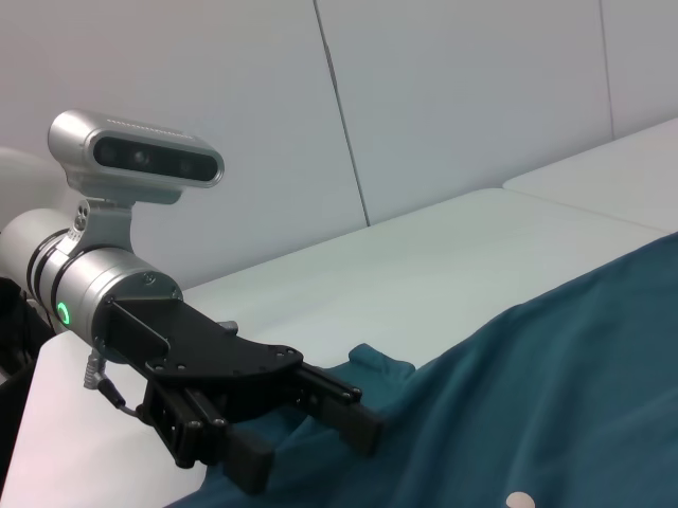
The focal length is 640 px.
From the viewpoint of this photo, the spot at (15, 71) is 68.4cm away.
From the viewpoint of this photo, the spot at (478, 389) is 41.3cm away.
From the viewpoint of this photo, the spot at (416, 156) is 84.1cm away.
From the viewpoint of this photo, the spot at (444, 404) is 40.2cm away.
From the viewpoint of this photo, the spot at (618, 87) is 89.8cm away.
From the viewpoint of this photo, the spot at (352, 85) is 79.2cm away.
